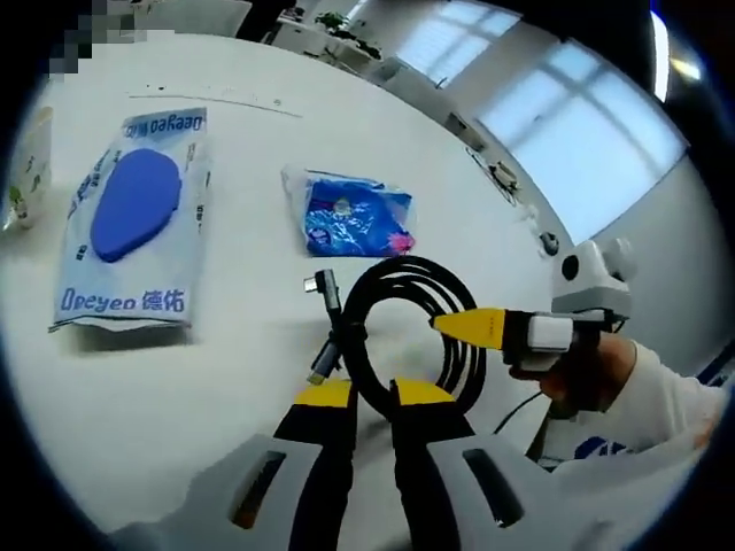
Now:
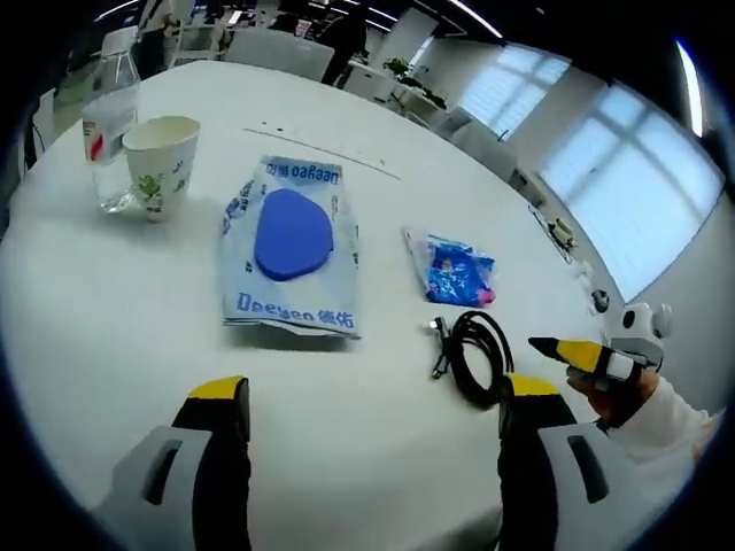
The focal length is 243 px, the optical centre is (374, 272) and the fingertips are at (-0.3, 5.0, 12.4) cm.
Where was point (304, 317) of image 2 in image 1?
[124, 306]
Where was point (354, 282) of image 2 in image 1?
[194, 246]
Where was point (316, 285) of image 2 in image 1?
[149, 258]
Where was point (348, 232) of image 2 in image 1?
[199, 182]
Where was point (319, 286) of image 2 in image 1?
[153, 259]
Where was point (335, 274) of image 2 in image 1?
[174, 240]
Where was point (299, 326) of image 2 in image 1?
[116, 319]
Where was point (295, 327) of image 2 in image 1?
[112, 322]
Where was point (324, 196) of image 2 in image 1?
[181, 147]
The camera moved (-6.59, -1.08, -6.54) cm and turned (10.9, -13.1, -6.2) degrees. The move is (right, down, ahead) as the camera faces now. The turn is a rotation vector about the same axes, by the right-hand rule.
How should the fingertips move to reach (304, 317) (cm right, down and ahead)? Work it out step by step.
In image 1: (124, 306)
Lens distortion: too large to triangulate
Estimated depth ≈ 16.6 cm
Right of the camera ≈ -5.0 cm
Down from the camera ≈ 3.2 cm
From the fingertips = (right, down, depth) - fingertips = (-5.0, 3.2, 16.6) - (-0.3, 5.0, 12.4) = (-4.7, -1.8, 4.2) cm
Between the fingers? no
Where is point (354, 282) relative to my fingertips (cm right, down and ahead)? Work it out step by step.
In image 1: (194, 246)
Lens distortion: too large to triangulate
Estimated depth ≈ 21.2 cm
Right of the camera = (x - centre x) * depth / focal length = (354 - 374) * 21.2 / 243 = -1.7 cm
Down from the camera = (y - centre y) * depth / focal length = (282 - 272) * 21.2 / 243 = 0.9 cm
From the fingertips = (right, down, depth) - fingertips = (-1.7, 0.9, 21.2) - (-0.3, 5.0, 12.4) = (-1.4, -4.1, 8.8) cm
Between the fingers? no
